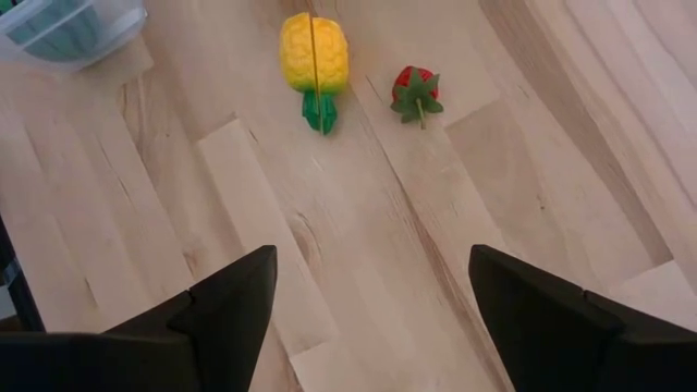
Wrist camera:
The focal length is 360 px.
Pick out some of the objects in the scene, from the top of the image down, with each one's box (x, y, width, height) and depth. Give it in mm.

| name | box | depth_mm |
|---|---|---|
| clear plastic container | [0, 0, 147, 72] | 256 |
| yellow toy pineapple | [280, 13, 68, 122] | 235 |
| red toy strawberry | [391, 65, 52, 63] | 238 |

